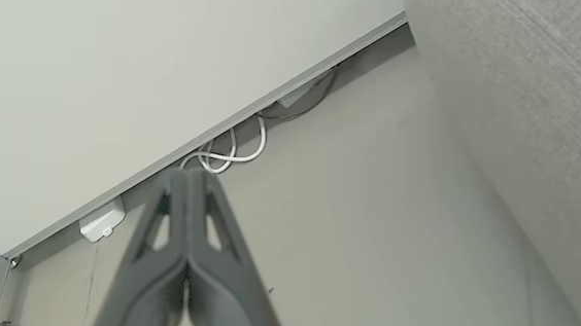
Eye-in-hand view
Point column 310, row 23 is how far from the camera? ~774 millimeters
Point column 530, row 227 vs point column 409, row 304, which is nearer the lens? Point column 530, row 227
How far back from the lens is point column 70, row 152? ~820 millimeters
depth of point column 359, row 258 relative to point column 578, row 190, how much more ~390 millimeters
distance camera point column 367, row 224 ~682 millimeters
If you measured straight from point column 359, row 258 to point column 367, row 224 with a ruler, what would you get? ~50 millimeters
